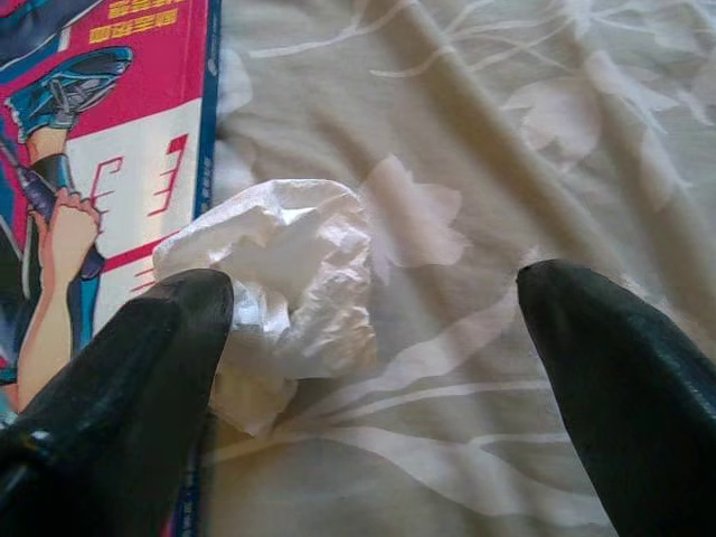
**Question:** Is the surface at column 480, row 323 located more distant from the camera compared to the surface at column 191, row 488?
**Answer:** Yes.

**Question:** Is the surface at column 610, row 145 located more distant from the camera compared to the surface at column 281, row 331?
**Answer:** Yes.

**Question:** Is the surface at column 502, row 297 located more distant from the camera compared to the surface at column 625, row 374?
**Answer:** Yes.

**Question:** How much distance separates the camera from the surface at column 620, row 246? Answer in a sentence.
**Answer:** The depth is 150 mm.

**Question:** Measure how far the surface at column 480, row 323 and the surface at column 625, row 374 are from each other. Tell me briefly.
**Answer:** 78 mm

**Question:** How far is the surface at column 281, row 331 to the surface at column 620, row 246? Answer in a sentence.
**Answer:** It comes to 118 mm.

